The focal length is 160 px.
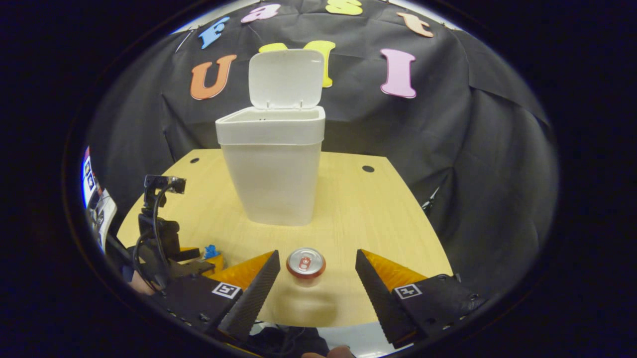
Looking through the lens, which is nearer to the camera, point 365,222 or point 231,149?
point 231,149

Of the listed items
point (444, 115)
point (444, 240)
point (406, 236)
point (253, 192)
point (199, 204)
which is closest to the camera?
point (253, 192)

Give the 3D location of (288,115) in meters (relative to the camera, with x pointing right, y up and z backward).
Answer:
(-0.079, 0.200, -0.364)

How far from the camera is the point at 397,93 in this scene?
1.631 feet

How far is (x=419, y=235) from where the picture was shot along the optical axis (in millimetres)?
363

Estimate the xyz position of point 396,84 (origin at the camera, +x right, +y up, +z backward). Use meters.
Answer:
(0.321, 0.476, -0.471)

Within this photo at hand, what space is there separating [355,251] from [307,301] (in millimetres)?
172

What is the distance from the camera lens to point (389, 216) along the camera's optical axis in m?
0.429

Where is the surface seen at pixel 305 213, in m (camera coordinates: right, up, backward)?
(-0.032, -0.076, -0.369)

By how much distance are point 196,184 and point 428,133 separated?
1054mm

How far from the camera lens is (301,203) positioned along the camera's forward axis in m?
0.344

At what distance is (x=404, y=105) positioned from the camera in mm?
539

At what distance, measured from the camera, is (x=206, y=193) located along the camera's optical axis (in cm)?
44.8

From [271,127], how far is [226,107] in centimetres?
62.5

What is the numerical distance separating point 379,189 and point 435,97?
0.579 m

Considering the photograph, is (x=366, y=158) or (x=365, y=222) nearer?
(x=365, y=222)

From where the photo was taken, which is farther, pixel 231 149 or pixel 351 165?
pixel 351 165

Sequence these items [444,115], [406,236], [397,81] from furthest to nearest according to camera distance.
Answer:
[444,115], [397,81], [406,236]

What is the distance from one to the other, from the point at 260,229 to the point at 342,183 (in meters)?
0.326

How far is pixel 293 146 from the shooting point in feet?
0.820

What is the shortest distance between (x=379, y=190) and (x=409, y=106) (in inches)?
18.12

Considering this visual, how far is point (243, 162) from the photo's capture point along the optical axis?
0.263 metres

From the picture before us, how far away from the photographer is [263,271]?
10.0cm
